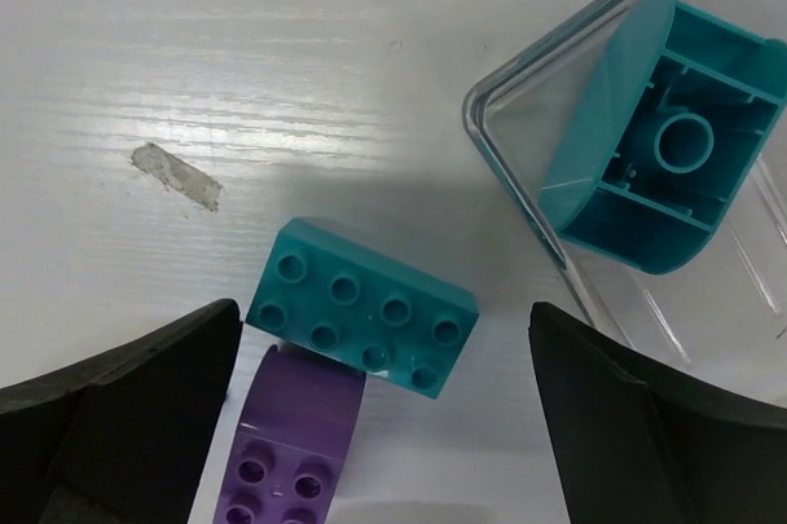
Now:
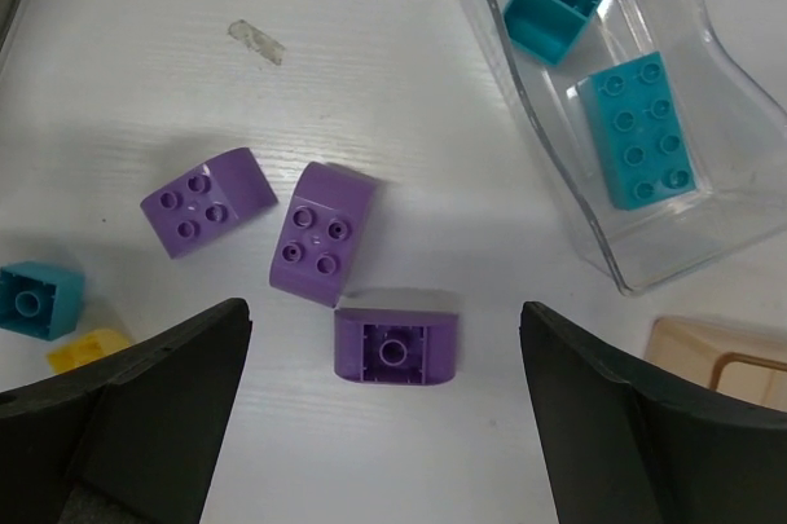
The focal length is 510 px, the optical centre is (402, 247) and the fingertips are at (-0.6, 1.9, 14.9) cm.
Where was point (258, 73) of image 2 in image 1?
[183, 222]
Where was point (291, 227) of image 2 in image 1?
[237, 482]
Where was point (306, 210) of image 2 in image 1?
[257, 459]
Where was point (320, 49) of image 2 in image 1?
[277, 189]
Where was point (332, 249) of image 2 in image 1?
[302, 505]
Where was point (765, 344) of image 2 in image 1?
out of view
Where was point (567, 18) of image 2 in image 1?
[678, 229]
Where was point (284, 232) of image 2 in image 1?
[226, 487]
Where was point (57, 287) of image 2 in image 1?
out of view
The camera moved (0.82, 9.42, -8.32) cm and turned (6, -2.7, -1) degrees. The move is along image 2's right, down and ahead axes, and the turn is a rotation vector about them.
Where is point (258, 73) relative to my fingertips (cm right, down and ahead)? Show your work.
Match in image 1: (183, 222)
Lens distortion: small
Corrected for the turn = (183, 222) rotated by (-6, 2.7, 1) degrees = (211, 272)
Disparity in y = 272 - 73 = 199 px
Pixels from centre = 272 - 247 = 25 px
Depth = (focal length × move down - pixels from centre × move ahead) / disparity = (510 × 9.42 - 25 × (-8.32)) / 199 = (4804.2 - (-208)) / 199 = 5012.2 / 199 = 25.2 cm
Right of the camera = (x - centre x) × depth / focal length = (258 - 402) × 25.2 / 510 = -7.1 cm
Down from the camera = (y - centre y) × depth / focal length = (73 - 247) × 25.2 / 510 = -8.6 cm
Offset = (right, down, depth) - fingertips = (-7.1, -8.6, 25.2) - (-0.6, 1.9, 14.9) = (-6.5, -10.5, 10.3) cm
Would the fingertips close on that exact spot? no
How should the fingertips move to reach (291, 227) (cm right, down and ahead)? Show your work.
Match in image 1: (237, 482)
Lens distortion: small
Corrected for the turn = (237, 482) rotated by (-6, 2.7, 1) degrees = (250, 543)
Disparity in y = 543 - 227 = 316 px
Pixels from centre = 543 - 247 = 296 px
Depth = (focal length × move down - pixels from centre × move ahead) / disparity = (510 × 9.42 - 296 × (-8.32)) / 316 = (4804.2 - (-2462.72)) / 316 = 7266.92 / 316 = 23.0 cm
Right of the camera = (x - centre x) × depth / focal length = (291 - 402) × 23.0 / 510 = -5.0 cm
Down from the camera = (y - centre y) × depth / focal length = (227 - 247) × 23.0 / 510 = -0.9 cm
Offset = (right, down, depth) - fingertips = (-5.0, -0.9, 23.0) - (-0.6, 1.9, 14.9) = (-4.4, -2.8, 8.1) cm
Would the fingertips close on that exact spot? no
